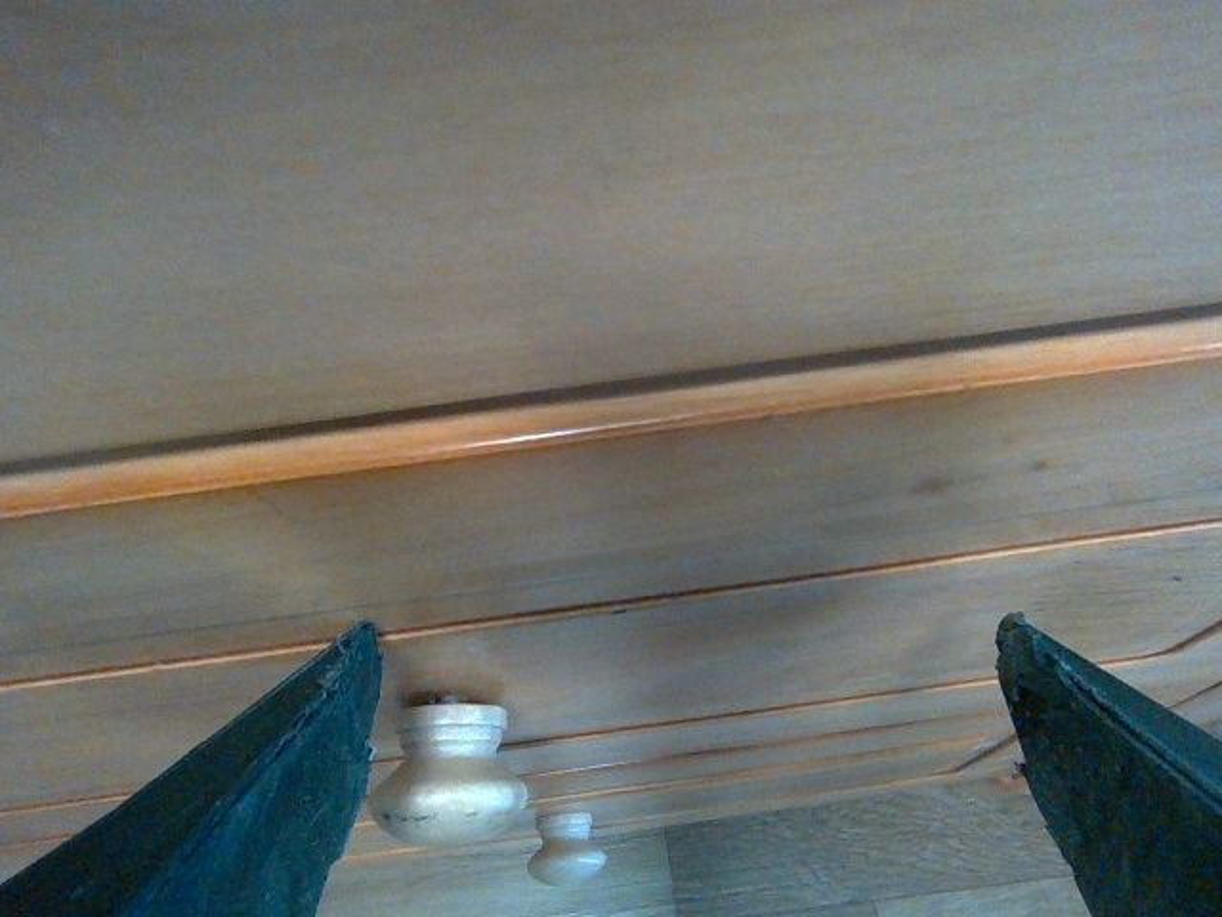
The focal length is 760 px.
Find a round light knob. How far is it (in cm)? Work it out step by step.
Location: (451, 797)
Opposite edges: (447, 703), (447, 845)
Size in pixels = 845 - 703 = 142 px
Actual size ≈ 2.1 cm
Depth = focal length · actual size / size in pixels = 760 · 2.1 / 142 = 11.2 cm
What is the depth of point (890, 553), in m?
0.092
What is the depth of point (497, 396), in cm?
6.2
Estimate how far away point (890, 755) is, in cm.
23.2
